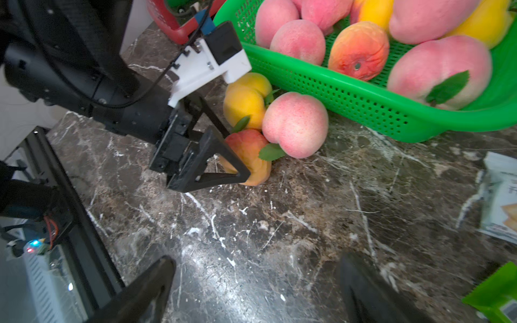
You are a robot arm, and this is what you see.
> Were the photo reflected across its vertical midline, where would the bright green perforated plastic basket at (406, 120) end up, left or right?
left
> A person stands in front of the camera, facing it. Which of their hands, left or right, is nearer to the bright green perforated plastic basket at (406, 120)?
left
